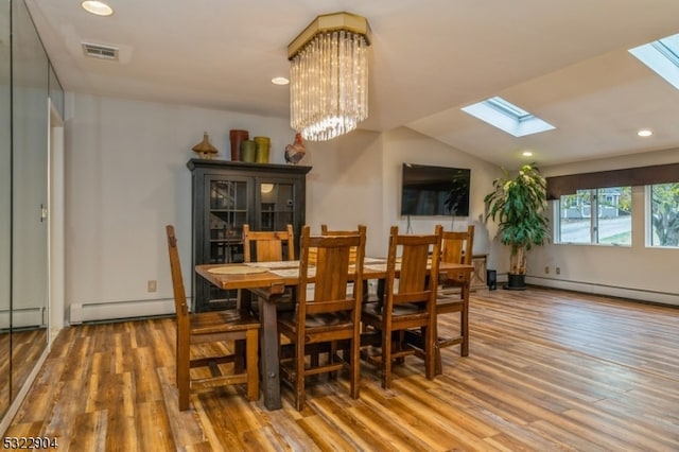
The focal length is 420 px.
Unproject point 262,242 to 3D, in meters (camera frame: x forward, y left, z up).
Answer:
(3.58, 0.65, -0.14)

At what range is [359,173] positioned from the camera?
18.8ft

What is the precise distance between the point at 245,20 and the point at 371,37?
874 mm

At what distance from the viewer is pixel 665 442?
2.06 m

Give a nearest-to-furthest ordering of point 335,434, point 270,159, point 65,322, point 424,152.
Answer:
point 335,434 → point 65,322 → point 270,159 → point 424,152

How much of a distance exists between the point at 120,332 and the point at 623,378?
4195 millimetres

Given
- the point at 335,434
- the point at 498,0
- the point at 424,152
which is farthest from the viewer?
the point at 424,152

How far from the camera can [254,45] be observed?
123 inches

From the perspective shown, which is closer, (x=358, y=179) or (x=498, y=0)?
(x=498, y=0)

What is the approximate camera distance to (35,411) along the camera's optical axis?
2336 millimetres

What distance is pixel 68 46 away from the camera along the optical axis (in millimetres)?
3162

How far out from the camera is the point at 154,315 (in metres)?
4.60

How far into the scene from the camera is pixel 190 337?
2.34 metres

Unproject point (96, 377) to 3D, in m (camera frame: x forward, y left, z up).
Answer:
(2.88, 1.65, -1.03)

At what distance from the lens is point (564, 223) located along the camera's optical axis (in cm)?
693

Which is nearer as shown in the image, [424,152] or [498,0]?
[498,0]

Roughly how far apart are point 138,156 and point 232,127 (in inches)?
42.5

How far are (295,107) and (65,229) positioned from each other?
2.79 meters

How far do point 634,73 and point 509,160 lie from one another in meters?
3.12

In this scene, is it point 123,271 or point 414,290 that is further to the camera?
point 123,271

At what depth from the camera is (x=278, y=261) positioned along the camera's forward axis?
11.3ft

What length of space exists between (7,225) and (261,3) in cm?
189

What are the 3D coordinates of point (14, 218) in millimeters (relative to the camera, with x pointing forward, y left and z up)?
(2393, 1839, 45)
